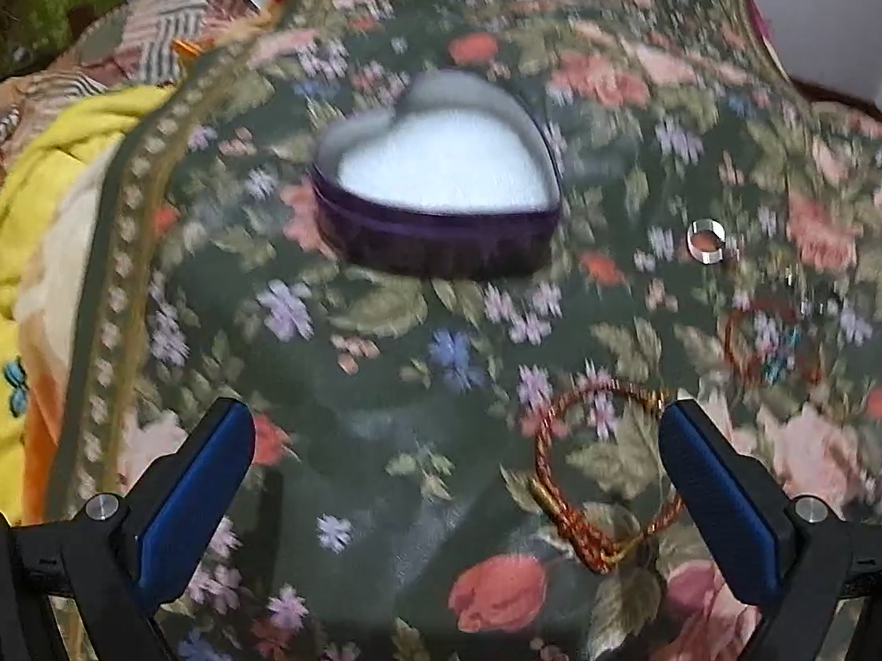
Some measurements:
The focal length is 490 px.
Q1. What's the camera depth reading for the floral bedspread at (384, 618) in m?
A1. 0.107 metres

Q2. What's the camera depth reading for the purple heart-shaped box at (420, 243) in m?
A2. 0.178 metres

Q3. How far should the jaws open to grab the purple heart-shaped box at (420, 243) in m?
A3. 0.094 metres

